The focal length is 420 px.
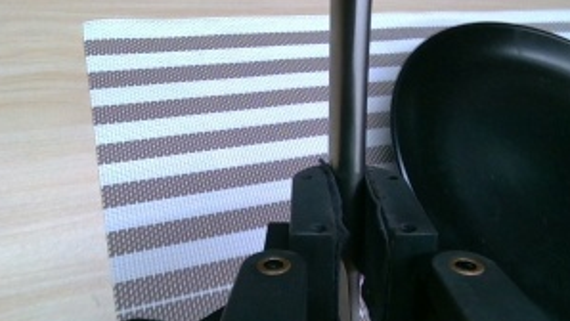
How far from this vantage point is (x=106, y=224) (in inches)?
7.12

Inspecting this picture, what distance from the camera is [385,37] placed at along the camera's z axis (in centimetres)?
27.6

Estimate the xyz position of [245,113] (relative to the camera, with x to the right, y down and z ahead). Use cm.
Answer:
(-2.0, -2.4, 22.3)

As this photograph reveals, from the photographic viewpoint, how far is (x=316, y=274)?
0.077 metres

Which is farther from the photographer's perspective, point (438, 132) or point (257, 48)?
point (257, 48)

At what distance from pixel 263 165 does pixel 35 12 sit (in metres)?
0.152

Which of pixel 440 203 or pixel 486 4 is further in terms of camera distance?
pixel 486 4

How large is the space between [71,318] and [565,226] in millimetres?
239

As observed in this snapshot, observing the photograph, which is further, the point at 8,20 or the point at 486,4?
the point at 486,4

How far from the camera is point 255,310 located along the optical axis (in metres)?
0.060

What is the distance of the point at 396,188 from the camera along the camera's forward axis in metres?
0.092

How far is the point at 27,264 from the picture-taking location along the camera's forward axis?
16.8cm

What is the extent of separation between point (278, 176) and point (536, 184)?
145mm

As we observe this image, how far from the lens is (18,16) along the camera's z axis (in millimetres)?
234

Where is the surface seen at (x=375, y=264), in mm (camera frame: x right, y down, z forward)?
(19, 22, 85)

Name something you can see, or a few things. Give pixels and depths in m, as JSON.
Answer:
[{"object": "plate", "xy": [557, 172], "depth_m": 0.229}, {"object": "knife", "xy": [349, 77], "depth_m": 0.091}, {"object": "placemat", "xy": [192, 125], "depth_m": 0.214}]

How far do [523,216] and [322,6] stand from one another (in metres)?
0.181

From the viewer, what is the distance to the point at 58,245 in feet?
0.569
